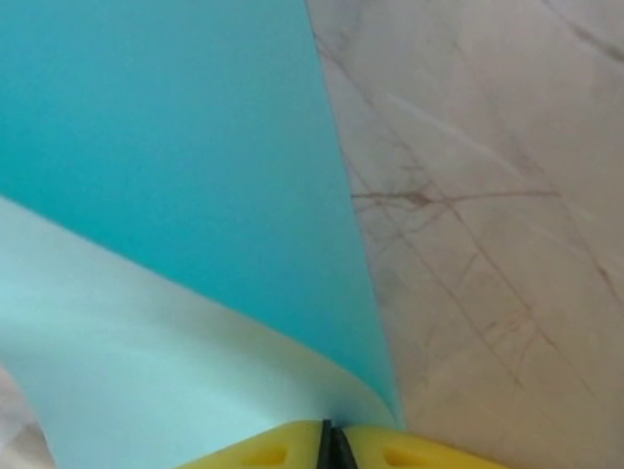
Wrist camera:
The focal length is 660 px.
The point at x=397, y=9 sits 0.06 m from the camera.
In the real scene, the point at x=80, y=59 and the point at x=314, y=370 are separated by 0.05 m, point to point.
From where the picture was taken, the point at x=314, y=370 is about 0.09 m away.
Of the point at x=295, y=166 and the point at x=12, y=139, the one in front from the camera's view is the point at x=295, y=166.
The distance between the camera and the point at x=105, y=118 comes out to 0.09 m.
